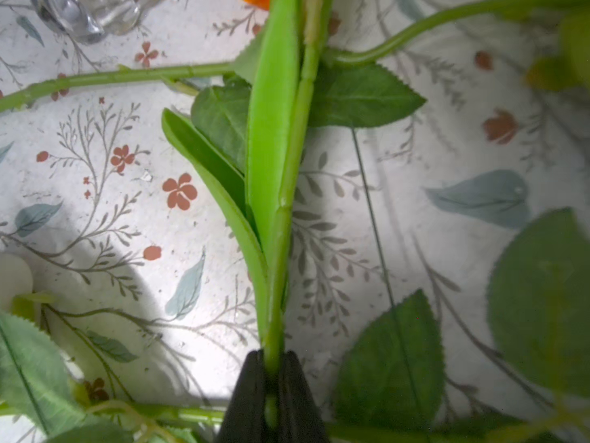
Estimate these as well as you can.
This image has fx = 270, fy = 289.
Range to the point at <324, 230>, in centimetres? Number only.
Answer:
10.8
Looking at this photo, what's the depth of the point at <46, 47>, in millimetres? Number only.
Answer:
134
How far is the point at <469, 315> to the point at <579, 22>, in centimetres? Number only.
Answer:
9.9
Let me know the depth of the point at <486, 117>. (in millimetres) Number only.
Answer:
102
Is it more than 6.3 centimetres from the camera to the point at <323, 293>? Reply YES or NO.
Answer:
YES
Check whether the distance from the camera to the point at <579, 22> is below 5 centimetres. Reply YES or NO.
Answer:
NO
